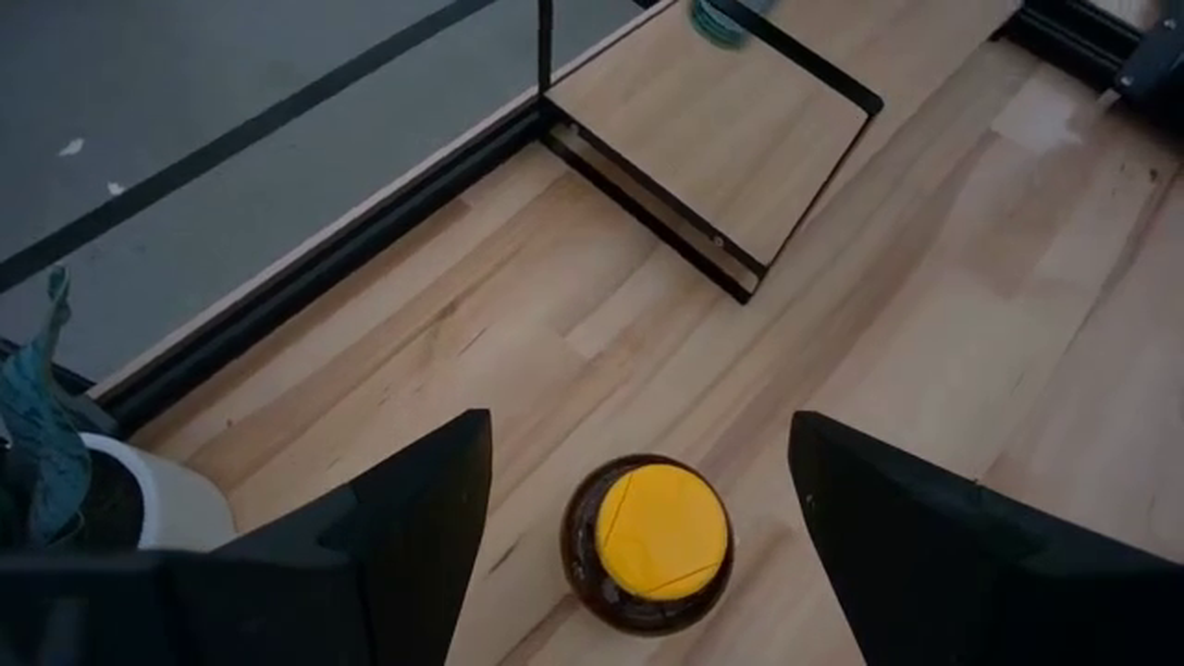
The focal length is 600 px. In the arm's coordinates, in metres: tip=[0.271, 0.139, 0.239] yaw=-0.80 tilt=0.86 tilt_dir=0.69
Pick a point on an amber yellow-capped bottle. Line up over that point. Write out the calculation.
Amber yellow-capped bottle: at (646, 544)
Where the gripper would land: (596, 554)
Error right in the picture ≈ 0.016 m
Error up in the picture ≈ 0.002 m
Picture right, in the arm's axes = (cos(yaw), sin(yaw)) = (cos(-0.80), sin(-0.80)) = (0.697, -0.717)
Picture up, in the arm's axes = (-sin(yaw), cos(yaw)) = (0.717, 0.697)
Move = error right × picture right + error up × picture up = 0.016 × (0.697, -0.717) + 0.002 × (0.717, 0.697) = (0.013, -0.010) m
New position = tip + move = (0.271, 0.139) + (0.013, -0.010) = (0.284, 0.129) m
Length of the move = √(0.013² + (-0.010)²) = 0.016 m
Already lined up (within 0.02 m)? 0.016 < 0.02, so yes
